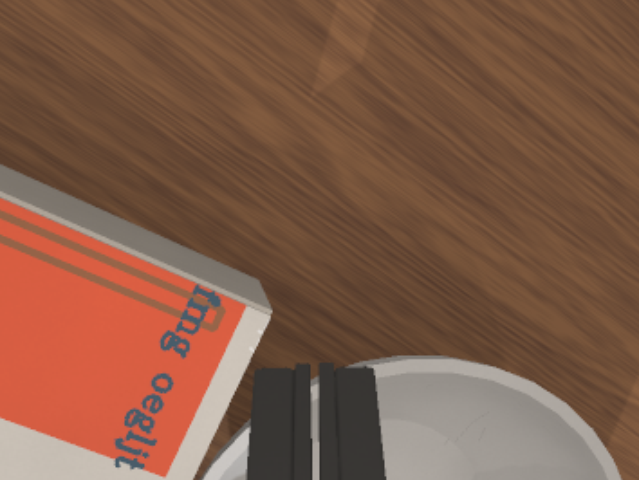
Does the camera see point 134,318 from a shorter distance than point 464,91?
yes

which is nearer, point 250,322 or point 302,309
point 250,322

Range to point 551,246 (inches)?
7.8

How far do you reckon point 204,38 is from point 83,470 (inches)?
3.9

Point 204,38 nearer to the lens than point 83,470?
no

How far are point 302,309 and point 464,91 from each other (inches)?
2.6

